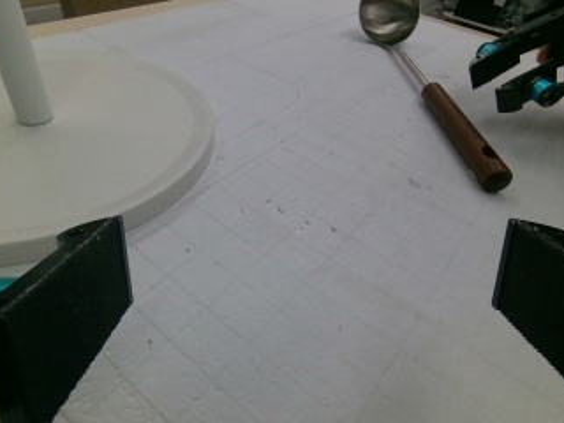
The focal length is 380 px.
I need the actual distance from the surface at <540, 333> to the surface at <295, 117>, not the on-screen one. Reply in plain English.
It's about 24.5 cm.
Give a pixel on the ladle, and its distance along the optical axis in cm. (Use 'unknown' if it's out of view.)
<436, 97>, 32.2 cm
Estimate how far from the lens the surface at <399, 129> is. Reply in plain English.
It's roughly 30.8 cm from the lens.
